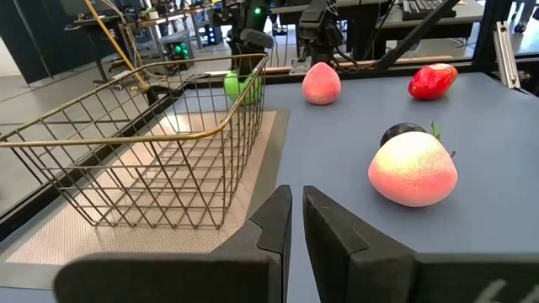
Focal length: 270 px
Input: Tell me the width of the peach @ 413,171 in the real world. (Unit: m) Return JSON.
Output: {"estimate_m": 0.076}
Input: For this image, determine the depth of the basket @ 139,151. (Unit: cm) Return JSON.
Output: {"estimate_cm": 47.2}
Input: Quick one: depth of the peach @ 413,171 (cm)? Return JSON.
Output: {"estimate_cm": 26.2}
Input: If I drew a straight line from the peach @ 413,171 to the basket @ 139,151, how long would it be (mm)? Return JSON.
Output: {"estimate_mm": 423}
